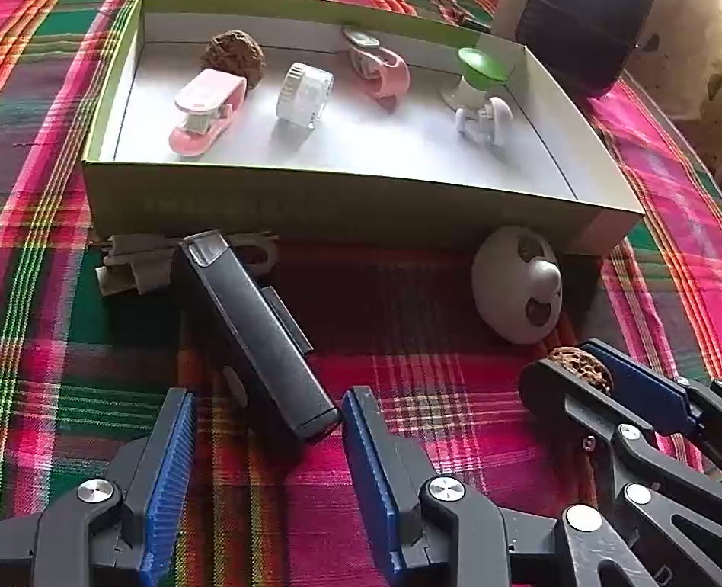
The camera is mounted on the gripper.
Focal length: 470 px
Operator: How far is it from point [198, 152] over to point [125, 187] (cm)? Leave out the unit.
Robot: 4.8
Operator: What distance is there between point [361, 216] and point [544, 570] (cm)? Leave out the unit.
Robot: 12.6
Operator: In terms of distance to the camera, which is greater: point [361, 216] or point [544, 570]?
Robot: point [361, 216]
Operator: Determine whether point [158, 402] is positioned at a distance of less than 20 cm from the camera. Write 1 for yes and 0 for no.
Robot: 1
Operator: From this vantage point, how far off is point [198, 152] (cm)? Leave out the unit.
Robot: 17.1
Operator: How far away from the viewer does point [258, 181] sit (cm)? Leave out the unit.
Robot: 14.1
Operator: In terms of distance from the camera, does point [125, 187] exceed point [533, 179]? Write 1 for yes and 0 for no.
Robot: 0
